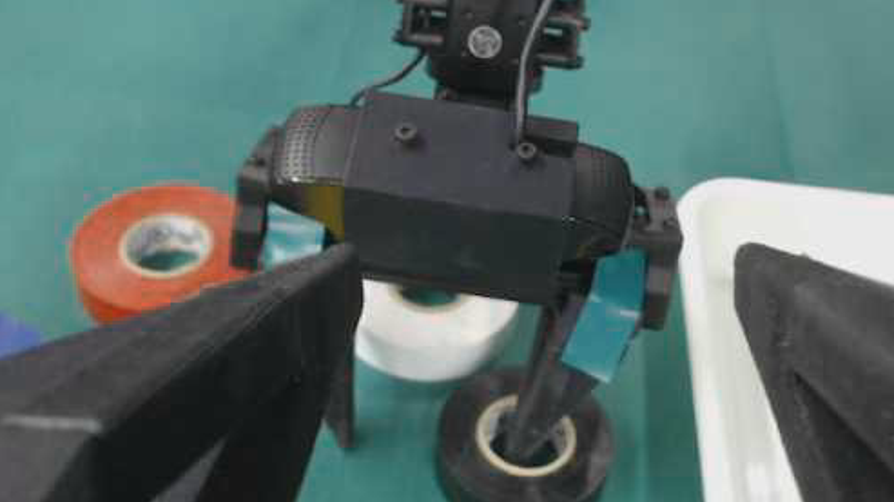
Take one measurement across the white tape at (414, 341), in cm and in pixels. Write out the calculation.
Physical span ≈ 2.9 cm
Edges: (428, 380), (439, 305)
Span in pixels = √((439 - 428)² + (380 - 305)²) = 76 px
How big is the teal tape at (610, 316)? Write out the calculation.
Physical span ≈ 4.0 cm
Edges: (587, 373), (636, 250)
Span in pixels = √((636 - 587)² + (373 - 250)²) = 132 px
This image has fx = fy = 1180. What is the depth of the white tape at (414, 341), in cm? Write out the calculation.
Depth = focal length × physical span / span in pixels = 1180 × 2.9 / 76 = 45.0 cm
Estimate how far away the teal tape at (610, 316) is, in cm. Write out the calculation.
Depth = focal length × physical span / span in pixels = 1180 × 4.0 / 132 = 35.8 cm
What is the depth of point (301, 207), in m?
0.320
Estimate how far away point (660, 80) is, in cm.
61.9
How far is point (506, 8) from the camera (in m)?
0.353
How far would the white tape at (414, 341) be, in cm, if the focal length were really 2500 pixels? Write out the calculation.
Depth = focal length × physical span / span in pixels = 2500 × 2.9 / 76 = 95.4 cm
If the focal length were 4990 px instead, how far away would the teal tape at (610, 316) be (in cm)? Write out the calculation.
Depth = focal length × physical span / span in pixels = 4990 × 4.0 / 132 = 151.2 cm
